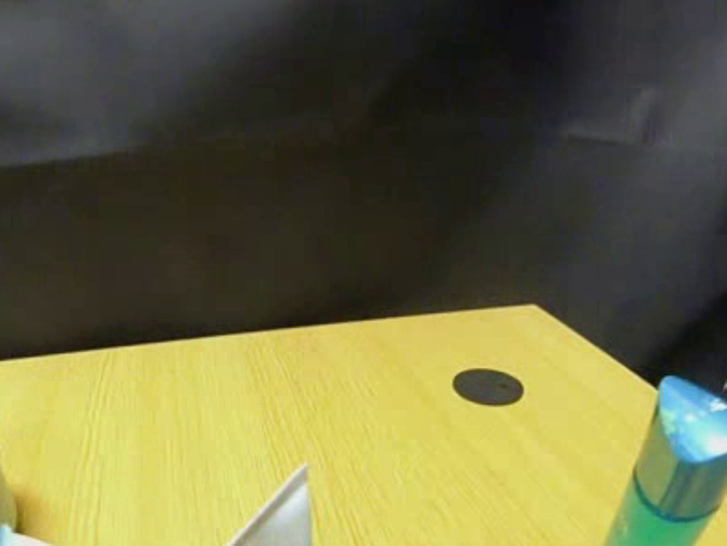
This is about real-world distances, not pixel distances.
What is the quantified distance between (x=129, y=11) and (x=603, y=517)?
493mm

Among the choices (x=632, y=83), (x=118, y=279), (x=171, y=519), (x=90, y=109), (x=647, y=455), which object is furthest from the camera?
(x=632, y=83)

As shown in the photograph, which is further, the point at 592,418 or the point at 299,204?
the point at 299,204

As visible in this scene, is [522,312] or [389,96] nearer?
[389,96]

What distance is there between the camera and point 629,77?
50.5cm

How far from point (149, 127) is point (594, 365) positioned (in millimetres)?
414

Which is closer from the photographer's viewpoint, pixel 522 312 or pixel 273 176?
pixel 273 176

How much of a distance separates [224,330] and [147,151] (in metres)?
0.182

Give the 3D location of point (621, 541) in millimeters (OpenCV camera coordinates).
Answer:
(90, 98, 164)

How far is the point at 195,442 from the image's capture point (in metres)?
0.338

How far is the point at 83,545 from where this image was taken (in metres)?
0.242

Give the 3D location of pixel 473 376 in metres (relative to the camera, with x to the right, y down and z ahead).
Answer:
(0.085, 0.088, 0.436)

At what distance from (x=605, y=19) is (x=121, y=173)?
458 mm

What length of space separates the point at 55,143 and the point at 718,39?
60.8 centimetres

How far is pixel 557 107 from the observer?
0.499 m

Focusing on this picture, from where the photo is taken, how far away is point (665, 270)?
1.796ft

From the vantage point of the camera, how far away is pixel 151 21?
37.9 cm

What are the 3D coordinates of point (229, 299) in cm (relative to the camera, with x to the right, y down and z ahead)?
(-11.0, 2.3, 47.4)

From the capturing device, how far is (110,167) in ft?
1.326

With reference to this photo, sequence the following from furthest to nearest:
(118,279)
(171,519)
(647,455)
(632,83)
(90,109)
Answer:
(632,83) → (118,279) → (90,109) → (171,519) → (647,455)

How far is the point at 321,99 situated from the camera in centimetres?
43.8

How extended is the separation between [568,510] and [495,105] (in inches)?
14.46

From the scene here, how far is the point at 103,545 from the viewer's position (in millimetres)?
244
